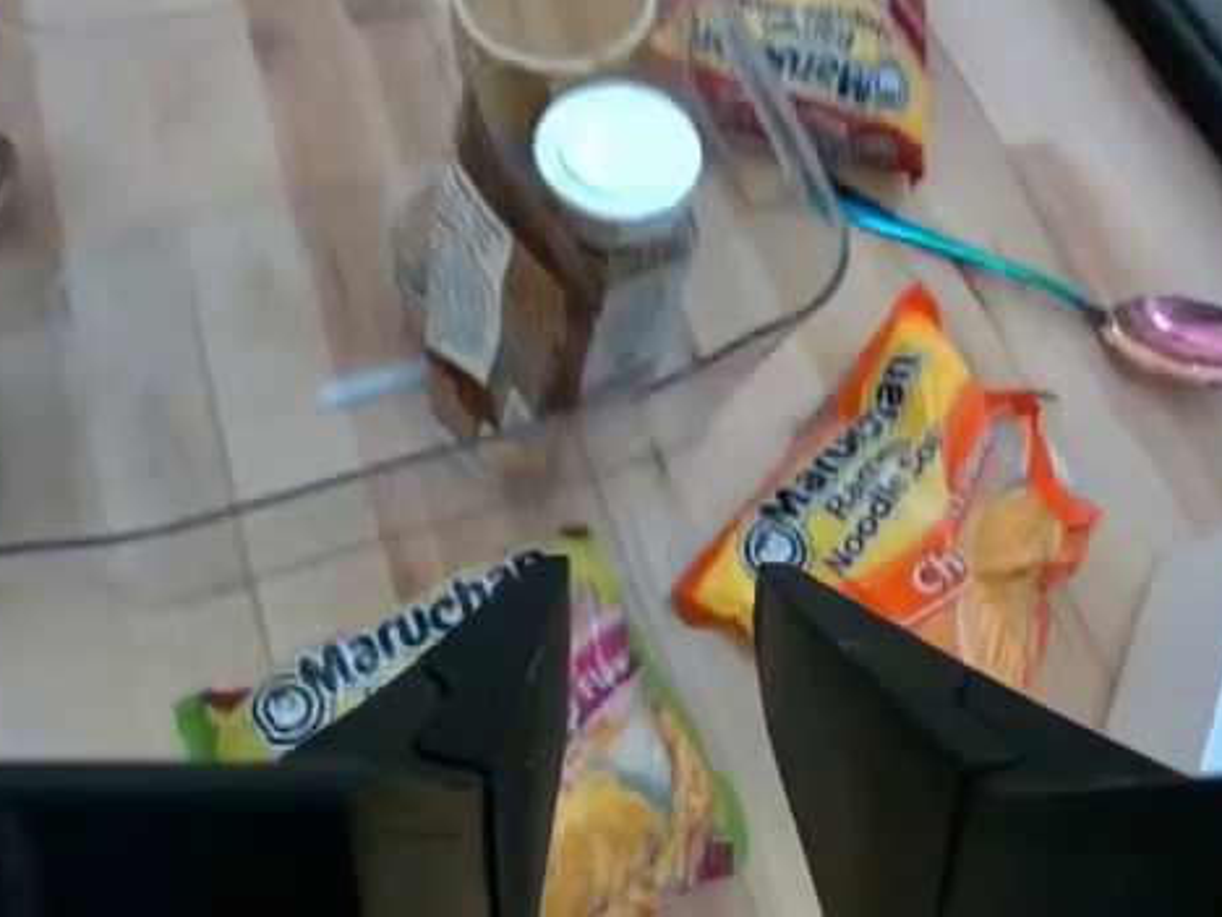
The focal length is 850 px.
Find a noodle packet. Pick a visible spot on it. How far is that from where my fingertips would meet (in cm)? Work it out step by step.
Where the fingertips would meet: pixel (670, 594), depth ≈ 10.9 cm
Noodle packet: pixel (920, 508), depth ≈ 26.6 cm
Forward = object depth - fingertip depth = 26.6 - 10.9 = 15.7 cm
Right of the fingertips ≈ 9.4 cm
Down from the fingertips ≈ 0.0 cm
Total distance = √(forward² + right² + down²) = √(15.7² + 9.4² + 0.0²) = 18.3 cm
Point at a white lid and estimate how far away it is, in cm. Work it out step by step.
Position in the image: (620, 147)
Opposite edges: (533, 152), (701, 152)
Apparent size = 701 - 533 = 168 px
True size ≈ 4.5 cm
Depth = focal length · true size / apparent size = 850 · 4.5 / 168 = 22.8 cm
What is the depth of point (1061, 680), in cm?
29.5
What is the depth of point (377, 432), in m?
0.309
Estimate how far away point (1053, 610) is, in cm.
30.4
